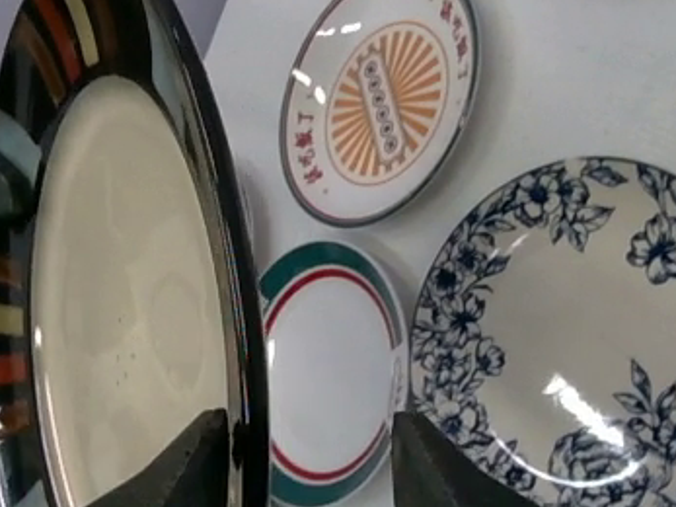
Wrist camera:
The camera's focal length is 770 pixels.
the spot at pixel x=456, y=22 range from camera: 0.532 meters
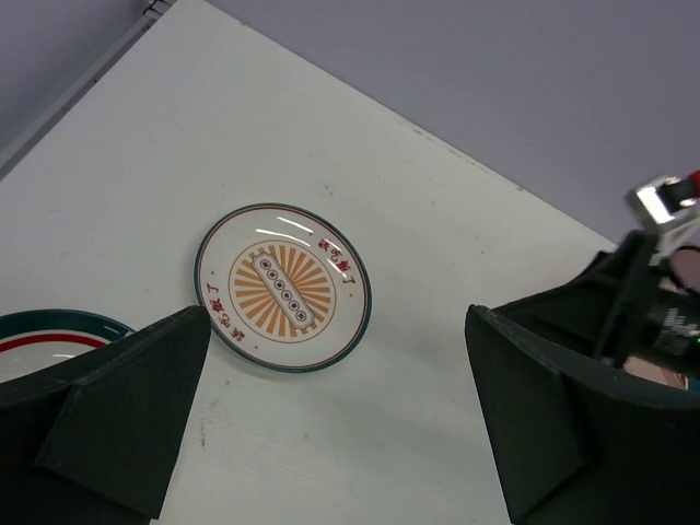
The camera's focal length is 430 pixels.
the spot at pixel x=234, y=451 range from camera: 0.374 meters
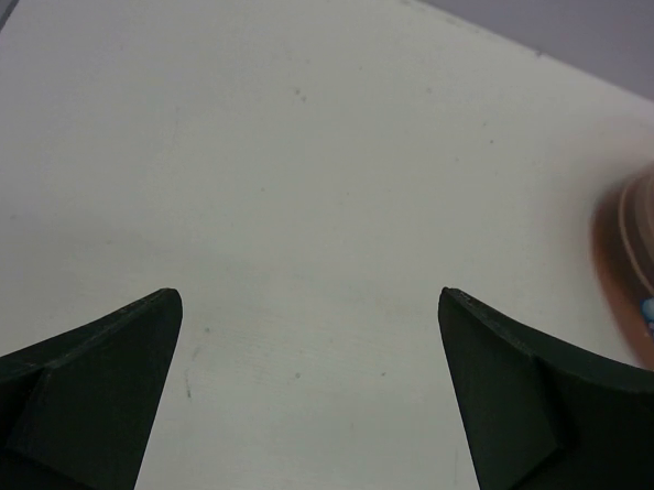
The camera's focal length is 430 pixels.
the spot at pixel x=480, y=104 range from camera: 0.585 meters
